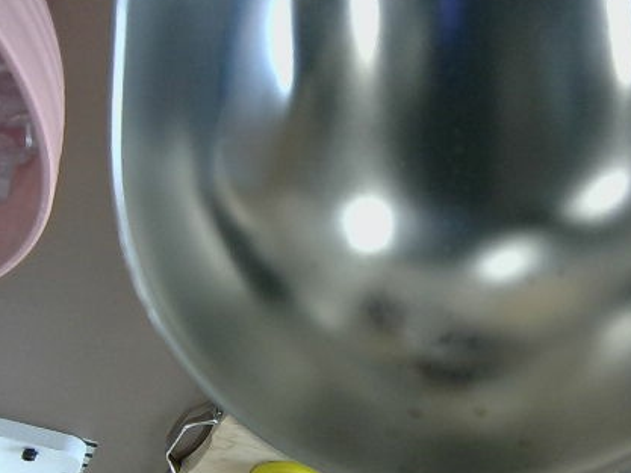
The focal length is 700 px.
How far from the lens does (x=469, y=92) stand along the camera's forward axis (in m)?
0.127

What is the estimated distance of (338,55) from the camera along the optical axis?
130mm

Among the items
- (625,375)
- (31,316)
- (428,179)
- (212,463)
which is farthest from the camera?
(212,463)

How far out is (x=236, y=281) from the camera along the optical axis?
113 mm

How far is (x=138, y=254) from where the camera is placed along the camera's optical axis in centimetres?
11.8

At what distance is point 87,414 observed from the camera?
544mm

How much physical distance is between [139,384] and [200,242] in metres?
0.422

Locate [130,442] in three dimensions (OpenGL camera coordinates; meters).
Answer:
(-0.147, -0.165, -0.569)

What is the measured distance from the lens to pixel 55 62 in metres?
0.254

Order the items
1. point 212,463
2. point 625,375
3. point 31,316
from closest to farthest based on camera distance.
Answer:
point 625,375, point 31,316, point 212,463

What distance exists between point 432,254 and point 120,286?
342 millimetres

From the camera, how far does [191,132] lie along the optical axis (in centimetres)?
11.8

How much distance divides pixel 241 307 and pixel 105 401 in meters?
0.453

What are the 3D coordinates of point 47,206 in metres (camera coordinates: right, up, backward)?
(-0.092, 0.010, -0.253)

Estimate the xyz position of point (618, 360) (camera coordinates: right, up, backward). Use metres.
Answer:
(0.048, -0.020, -0.107)

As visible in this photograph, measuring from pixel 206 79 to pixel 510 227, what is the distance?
0.191 ft

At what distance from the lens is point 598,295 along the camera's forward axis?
0.114 metres

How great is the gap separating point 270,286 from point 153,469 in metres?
0.539

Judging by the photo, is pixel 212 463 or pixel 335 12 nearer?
pixel 335 12

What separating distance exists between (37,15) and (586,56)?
0.605ft

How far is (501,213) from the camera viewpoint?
124 millimetres

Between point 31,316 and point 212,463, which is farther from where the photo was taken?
point 212,463

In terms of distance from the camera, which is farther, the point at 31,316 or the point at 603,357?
the point at 31,316
